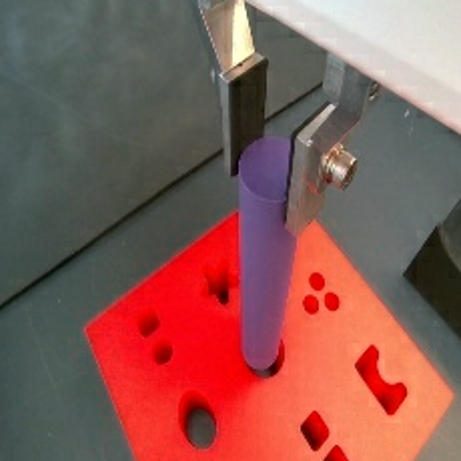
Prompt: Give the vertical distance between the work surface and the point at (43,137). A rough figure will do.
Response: 79 millimetres

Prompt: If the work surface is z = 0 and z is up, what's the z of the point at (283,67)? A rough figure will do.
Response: 43 millimetres

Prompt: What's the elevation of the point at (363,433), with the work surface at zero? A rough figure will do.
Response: 50 millimetres

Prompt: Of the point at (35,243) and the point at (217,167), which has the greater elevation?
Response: the point at (35,243)

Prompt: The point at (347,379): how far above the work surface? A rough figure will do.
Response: 50 millimetres

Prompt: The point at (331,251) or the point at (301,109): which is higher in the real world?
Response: the point at (331,251)

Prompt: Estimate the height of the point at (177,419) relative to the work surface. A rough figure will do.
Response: 50 millimetres

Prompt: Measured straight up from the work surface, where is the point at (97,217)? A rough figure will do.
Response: 18 millimetres

